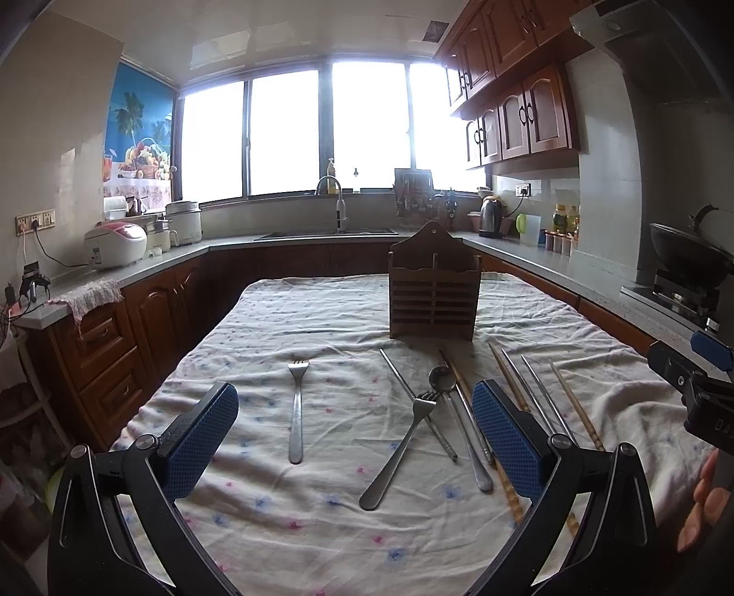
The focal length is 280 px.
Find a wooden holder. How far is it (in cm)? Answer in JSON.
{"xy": [434, 272], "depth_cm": 41.5}
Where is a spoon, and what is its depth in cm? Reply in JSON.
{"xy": [442, 379], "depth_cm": 32.1}
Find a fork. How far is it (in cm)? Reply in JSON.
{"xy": [424, 404], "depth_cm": 27.6}
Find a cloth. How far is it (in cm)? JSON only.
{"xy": [284, 528], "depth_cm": 15.3}
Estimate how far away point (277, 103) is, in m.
1.85
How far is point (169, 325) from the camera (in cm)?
108.7
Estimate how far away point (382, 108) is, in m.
1.86
